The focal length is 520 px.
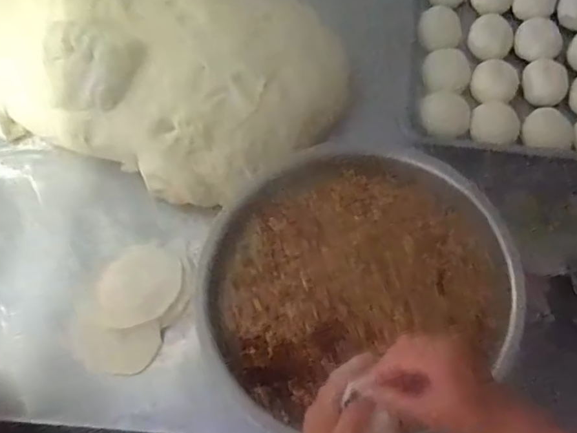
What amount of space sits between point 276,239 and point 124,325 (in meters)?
0.239

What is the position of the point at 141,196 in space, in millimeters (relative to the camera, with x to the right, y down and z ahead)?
(-211, -23, 821)

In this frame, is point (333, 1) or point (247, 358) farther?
point (333, 1)

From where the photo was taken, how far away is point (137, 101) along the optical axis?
77.0cm

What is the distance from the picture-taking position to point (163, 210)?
2.653ft

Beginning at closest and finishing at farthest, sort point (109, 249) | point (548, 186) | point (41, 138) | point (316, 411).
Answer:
point (316, 411)
point (109, 249)
point (41, 138)
point (548, 186)

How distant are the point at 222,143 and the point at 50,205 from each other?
0.921 ft

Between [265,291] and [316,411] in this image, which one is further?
[265,291]

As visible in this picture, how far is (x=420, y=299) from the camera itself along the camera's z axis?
63.4cm

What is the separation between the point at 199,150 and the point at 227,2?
229 mm

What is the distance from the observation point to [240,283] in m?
0.656

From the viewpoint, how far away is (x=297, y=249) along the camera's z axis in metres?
0.669

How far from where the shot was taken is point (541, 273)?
1046 mm

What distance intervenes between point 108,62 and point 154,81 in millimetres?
67

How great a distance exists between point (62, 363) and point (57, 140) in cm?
33.7

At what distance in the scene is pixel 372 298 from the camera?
639mm

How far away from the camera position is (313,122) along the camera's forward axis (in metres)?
0.802

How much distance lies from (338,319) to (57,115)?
49.9 cm

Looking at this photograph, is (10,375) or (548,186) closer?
(10,375)

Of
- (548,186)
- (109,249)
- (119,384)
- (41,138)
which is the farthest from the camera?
(548,186)

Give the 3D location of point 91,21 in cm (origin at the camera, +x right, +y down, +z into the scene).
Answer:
(-25.8, -25.8, 79.7)

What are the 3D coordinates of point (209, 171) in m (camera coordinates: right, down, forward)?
(-0.104, -0.057, 0.765)

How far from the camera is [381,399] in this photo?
44.3 cm
